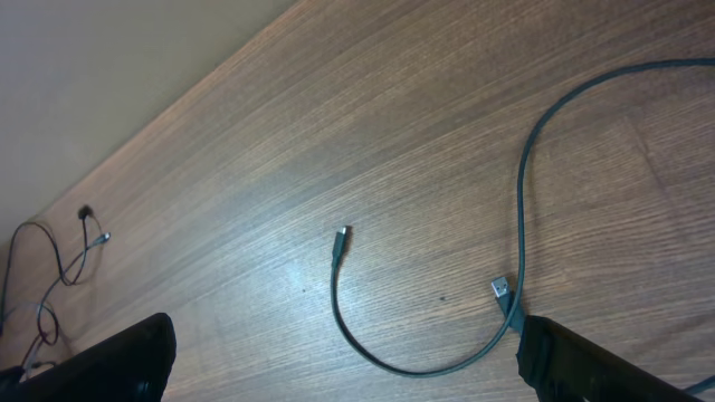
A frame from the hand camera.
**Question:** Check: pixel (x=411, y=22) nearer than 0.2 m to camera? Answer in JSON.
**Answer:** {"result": false}

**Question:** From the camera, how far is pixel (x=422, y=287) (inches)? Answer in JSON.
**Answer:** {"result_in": 12.4}

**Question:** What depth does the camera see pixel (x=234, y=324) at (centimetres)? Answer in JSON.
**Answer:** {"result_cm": 41.5}

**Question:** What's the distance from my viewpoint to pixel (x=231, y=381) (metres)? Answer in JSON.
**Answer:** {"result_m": 0.407}

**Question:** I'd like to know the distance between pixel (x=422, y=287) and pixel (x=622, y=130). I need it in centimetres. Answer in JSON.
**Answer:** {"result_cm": 19.2}

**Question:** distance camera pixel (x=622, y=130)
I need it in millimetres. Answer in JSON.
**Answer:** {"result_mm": 257}

